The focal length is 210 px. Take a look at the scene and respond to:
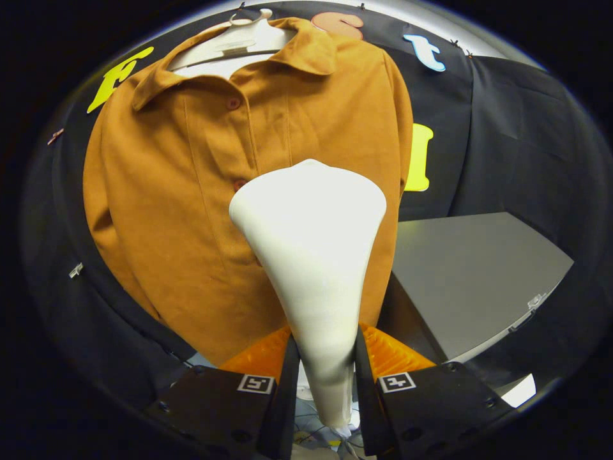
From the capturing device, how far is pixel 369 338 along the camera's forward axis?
10.7cm

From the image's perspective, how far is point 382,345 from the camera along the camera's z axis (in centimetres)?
9.5

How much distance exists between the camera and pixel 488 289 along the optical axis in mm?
214

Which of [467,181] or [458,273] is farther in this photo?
[467,181]

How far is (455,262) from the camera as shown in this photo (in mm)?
276

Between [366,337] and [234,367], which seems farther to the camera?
[366,337]

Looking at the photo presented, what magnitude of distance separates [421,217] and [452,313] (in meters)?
0.766

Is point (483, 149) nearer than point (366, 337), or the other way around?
point (366, 337)

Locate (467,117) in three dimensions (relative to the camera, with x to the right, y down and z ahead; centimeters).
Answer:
(71.9, -61.9, 60.8)

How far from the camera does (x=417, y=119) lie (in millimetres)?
597

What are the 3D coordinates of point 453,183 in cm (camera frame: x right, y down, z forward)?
(68.7, -26.8, 79.6)

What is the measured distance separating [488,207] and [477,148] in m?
0.356

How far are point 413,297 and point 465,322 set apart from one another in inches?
3.41

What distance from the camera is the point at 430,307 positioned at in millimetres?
216

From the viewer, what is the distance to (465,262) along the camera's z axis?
0.892ft

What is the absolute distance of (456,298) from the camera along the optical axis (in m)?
0.217

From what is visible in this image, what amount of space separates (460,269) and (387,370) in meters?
0.284

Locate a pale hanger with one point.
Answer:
(232, 41)
